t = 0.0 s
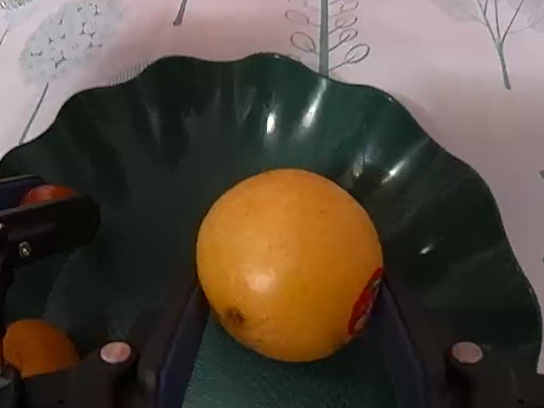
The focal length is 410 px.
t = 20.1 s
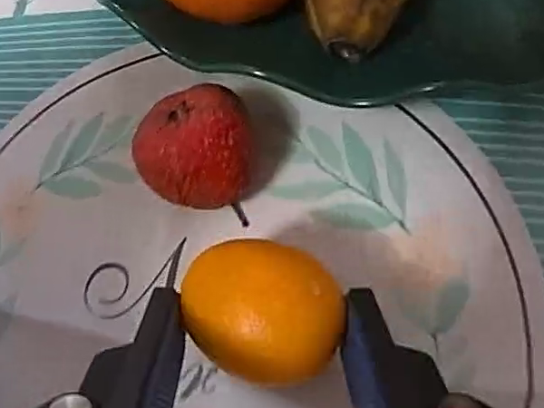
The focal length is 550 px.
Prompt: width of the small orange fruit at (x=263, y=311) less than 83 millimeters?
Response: yes

